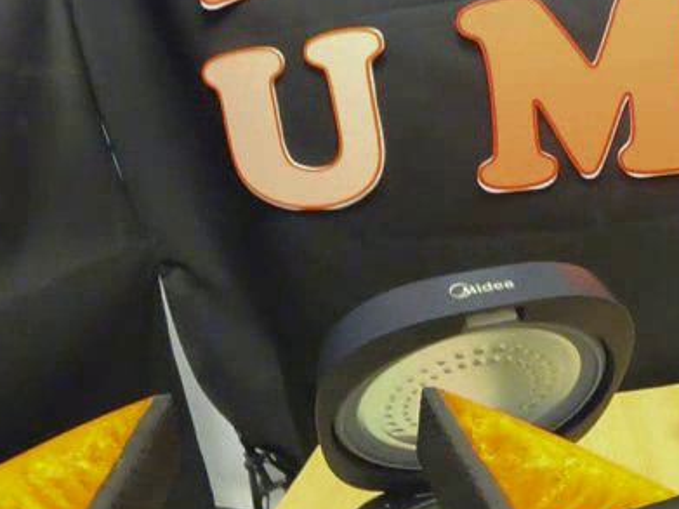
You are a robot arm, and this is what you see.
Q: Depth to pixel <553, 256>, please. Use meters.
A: 0.812 meters.
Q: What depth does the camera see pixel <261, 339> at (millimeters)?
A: 1170 millimeters.
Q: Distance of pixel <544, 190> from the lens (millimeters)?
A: 773 millimeters.
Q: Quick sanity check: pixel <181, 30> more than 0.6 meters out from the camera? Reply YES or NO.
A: YES.
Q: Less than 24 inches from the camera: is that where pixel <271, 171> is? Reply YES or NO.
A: NO.
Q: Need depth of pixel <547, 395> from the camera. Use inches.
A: 15.9 inches.
